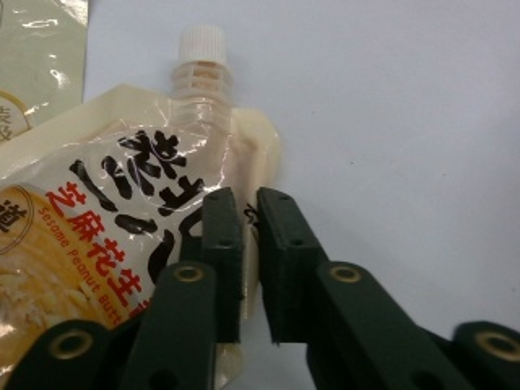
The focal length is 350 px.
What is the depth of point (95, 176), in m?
0.086
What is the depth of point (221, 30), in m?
0.148
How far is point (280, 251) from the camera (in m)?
0.075
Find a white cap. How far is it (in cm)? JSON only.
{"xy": [203, 47], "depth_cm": 12.4}
